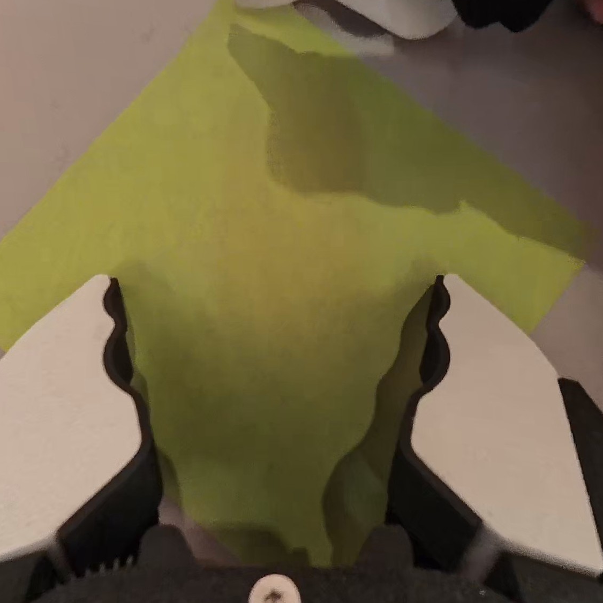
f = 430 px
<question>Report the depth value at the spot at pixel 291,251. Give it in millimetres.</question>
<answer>144 millimetres</answer>
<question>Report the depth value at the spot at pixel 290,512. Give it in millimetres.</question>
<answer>132 millimetres</answer>
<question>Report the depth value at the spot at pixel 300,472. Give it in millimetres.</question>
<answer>134 millimetres</answer>
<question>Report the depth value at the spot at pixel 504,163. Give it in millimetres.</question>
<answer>153 millimetres</answer>
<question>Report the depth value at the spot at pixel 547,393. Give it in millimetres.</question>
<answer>84 millimetres</answer>
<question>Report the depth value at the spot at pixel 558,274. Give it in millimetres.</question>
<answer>148 millimetres</answer>
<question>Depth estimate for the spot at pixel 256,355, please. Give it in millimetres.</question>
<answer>138 millimetres</answer>
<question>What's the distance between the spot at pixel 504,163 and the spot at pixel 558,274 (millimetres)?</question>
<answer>42 millimetres</answer>
